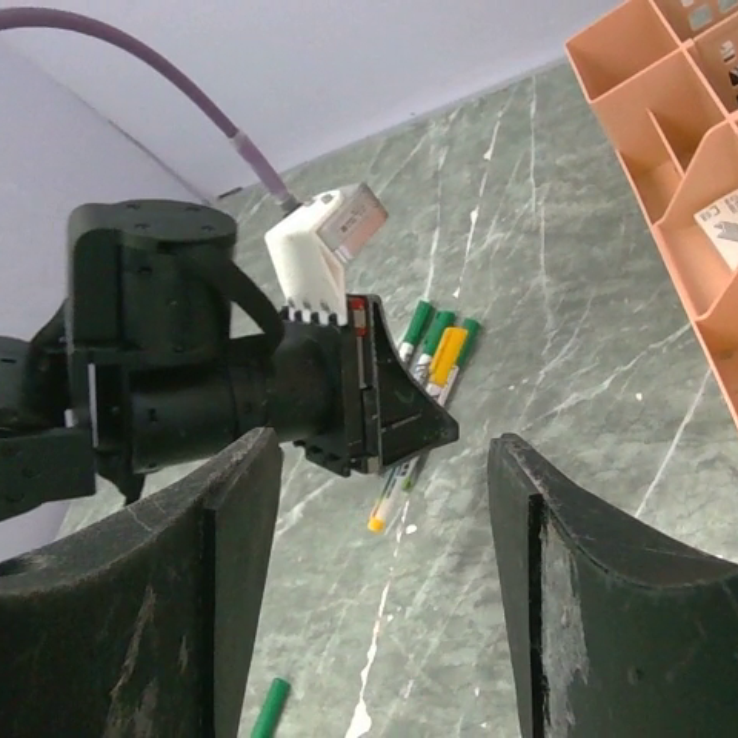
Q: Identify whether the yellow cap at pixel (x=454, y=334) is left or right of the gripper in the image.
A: Right
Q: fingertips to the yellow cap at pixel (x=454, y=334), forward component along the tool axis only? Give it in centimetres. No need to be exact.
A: 27 centimetres
